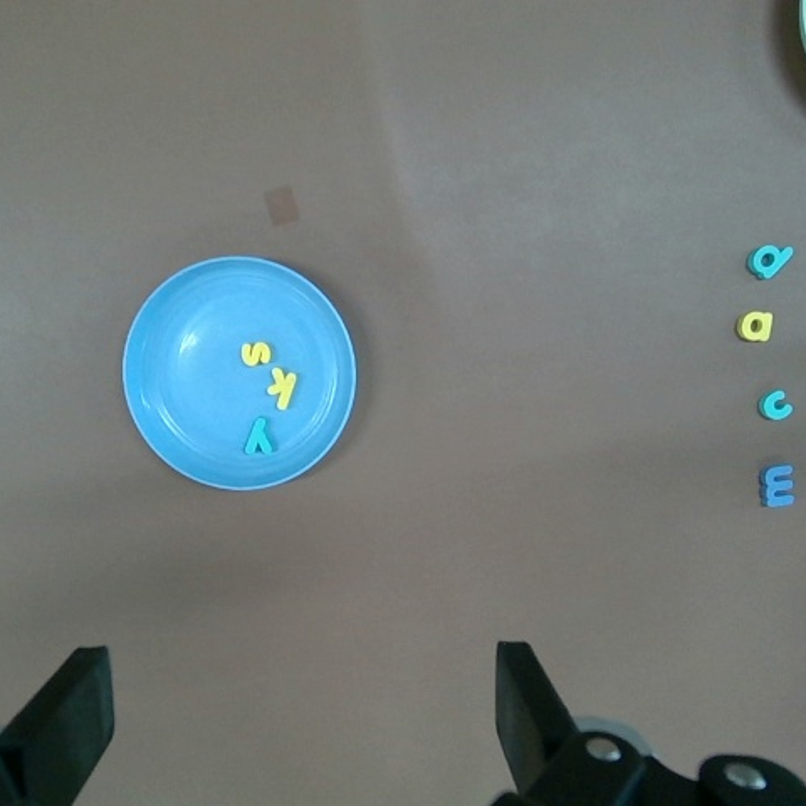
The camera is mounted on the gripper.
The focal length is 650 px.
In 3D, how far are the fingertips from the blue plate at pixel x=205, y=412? About 429 millimeters.
